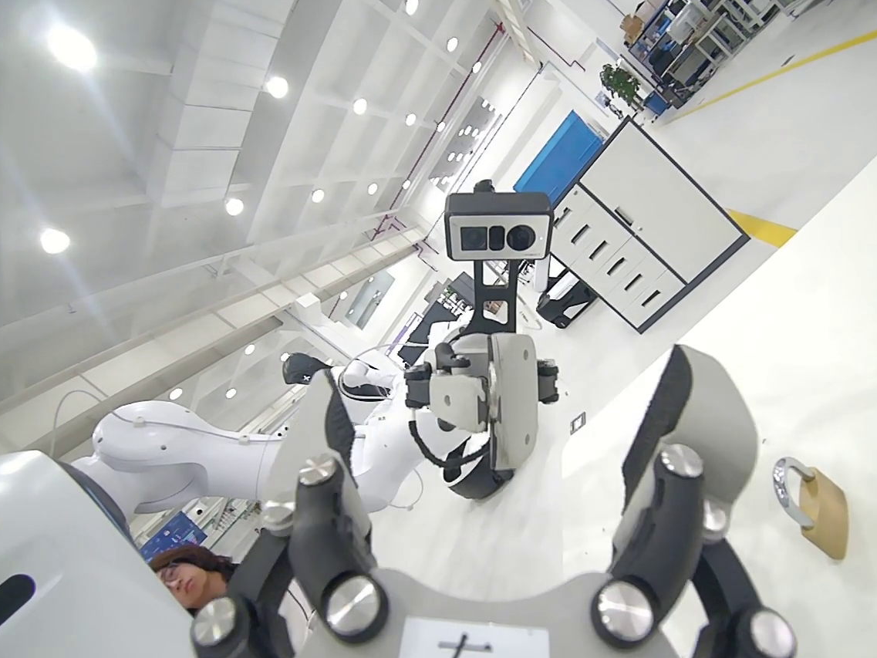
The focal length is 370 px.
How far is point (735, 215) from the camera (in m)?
2.221
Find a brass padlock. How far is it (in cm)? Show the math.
Pixel: (820, 510)
Endpoints: (782, 458), (847, 546)
Size in the image = sqrt((847 - 782)^2 + (546 - 458)^2) = 109 px
Real size: about 6.5 cm
Distance = focal length * real size / size in the image = 370 * 6.5 / 109 = 22.1 cm
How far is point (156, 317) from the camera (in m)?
3.884
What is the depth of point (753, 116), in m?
3.010
